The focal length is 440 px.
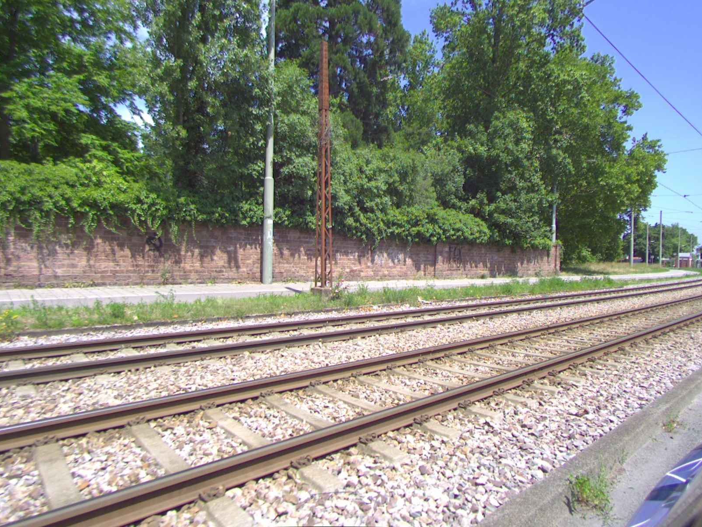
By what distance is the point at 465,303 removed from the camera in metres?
13.9

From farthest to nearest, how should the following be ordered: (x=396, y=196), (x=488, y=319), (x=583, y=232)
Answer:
(x=583, y=232)
(x=396, y=196)
(x=488, y=319)

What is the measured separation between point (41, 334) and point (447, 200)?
22.8 meters

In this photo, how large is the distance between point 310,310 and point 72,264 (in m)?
7.35

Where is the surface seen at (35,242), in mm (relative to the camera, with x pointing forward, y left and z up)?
(11688, 8749, 559)

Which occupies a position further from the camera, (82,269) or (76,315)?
(82,269)

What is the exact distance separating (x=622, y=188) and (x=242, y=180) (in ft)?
100

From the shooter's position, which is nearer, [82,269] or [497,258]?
[82,269]

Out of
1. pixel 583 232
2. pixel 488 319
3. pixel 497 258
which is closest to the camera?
pixel 488 319

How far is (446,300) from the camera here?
14.3 metres

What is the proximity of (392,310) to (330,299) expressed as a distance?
1.73 metres

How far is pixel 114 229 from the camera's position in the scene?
12787 millimetres

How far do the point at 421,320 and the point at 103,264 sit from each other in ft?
31.5

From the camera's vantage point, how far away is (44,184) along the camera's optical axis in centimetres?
1162

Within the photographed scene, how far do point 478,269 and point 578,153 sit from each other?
16.1m

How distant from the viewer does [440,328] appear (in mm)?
8631

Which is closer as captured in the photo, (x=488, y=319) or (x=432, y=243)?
(x=488, y=319)

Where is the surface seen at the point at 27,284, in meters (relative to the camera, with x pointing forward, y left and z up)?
(11.55, 8.87, -0.56)

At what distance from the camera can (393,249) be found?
21399mm

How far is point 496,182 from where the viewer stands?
87.9 feet

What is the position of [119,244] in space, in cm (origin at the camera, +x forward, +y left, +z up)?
(1312, 714, 55)

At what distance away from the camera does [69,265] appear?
12.2m

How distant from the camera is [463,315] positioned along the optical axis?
11.0 m
